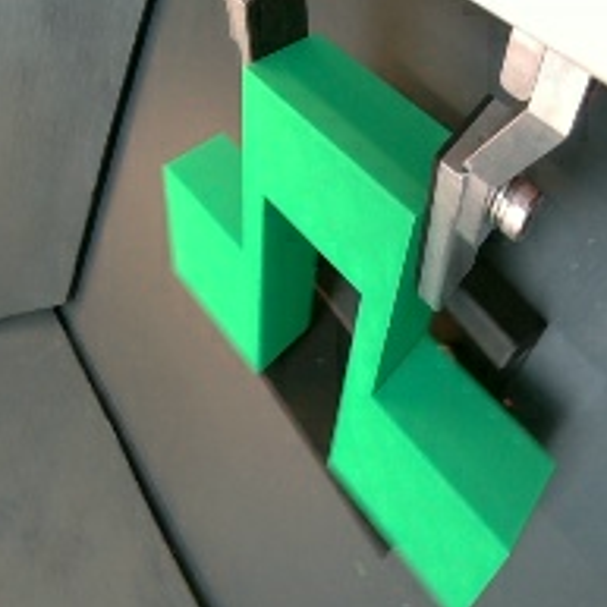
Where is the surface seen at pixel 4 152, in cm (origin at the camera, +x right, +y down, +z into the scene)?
(-20.2, -7.7, 33.8)

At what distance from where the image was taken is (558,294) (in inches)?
6.98

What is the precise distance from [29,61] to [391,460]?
0.30 meters

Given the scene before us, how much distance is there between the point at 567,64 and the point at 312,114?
6.5cm

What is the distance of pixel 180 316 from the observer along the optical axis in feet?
1.02

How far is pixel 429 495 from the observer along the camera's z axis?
0.490ft

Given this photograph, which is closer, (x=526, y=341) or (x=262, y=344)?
(x=526, y=341)

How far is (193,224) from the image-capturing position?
0.662ft

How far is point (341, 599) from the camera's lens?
0.25 m

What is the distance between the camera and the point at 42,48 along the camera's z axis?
12.31 inches

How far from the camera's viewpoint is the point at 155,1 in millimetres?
309

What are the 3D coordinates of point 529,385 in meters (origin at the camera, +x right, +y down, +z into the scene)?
(0.088, 0.024, 0.186)

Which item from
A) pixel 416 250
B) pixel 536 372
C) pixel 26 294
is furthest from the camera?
pixel 26 294

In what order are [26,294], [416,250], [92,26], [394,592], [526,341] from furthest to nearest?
[26,294] → [92,26] → [394,592] → [526,341] → [416,250]

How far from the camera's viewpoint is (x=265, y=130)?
14.5 cm

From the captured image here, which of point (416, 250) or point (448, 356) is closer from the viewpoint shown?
point (416, 250)

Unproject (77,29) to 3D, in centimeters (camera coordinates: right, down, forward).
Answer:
(-14.1, -12.8, 30.8)

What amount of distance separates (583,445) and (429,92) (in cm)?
12.0

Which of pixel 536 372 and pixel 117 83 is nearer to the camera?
pixel 536 372

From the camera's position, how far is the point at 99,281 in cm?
36.6

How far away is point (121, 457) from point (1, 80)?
202 mm

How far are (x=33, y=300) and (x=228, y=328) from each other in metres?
0.24

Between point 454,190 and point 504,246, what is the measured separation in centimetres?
9.7
